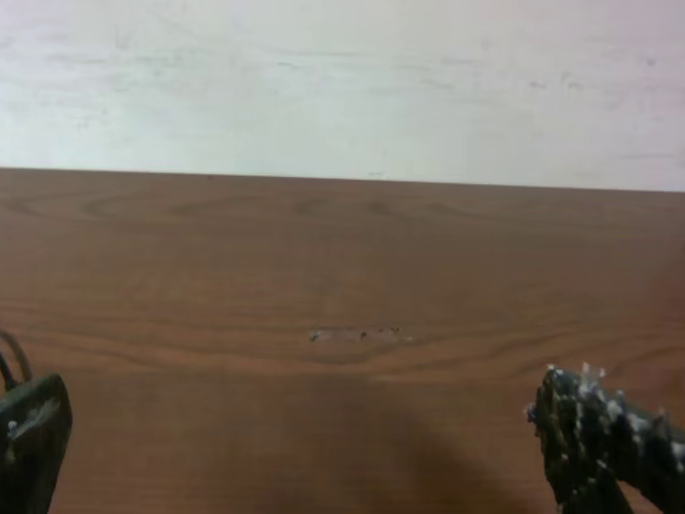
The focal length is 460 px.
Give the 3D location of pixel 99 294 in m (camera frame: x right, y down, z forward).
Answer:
(-0.207, 0.032, 0.374)

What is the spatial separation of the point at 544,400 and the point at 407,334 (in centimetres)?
27.5

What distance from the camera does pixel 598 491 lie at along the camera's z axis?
85 mm

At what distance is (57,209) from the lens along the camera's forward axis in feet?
1.608

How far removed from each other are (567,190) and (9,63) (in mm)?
714

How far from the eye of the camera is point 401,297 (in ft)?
1.345

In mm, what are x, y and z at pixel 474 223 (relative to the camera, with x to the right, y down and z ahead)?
(147, -38, 540)

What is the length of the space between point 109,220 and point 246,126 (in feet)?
0.662

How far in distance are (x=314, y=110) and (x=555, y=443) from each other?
52.3 cm

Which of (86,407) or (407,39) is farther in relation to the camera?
(407,39)

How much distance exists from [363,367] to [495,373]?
95 millimetres

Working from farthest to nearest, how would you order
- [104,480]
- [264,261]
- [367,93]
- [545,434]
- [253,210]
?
[367,93], [253,210], [264,261], [104,480], [545,434]

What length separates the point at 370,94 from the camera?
56.0 cm

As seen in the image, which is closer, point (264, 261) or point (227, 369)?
point (227, 369)

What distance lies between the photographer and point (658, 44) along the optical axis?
559mm

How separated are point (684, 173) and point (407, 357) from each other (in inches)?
20.72

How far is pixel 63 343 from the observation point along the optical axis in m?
0.325

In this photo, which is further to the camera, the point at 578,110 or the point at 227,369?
the point at 578,110

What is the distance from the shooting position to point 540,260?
0.481 metres

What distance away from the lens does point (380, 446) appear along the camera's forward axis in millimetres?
283

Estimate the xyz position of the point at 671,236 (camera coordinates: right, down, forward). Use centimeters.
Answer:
(36.1, -2.3, 54.8)

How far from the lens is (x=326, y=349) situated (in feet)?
1.141

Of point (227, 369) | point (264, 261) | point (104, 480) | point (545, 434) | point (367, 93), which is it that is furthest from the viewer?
point (367, 93)
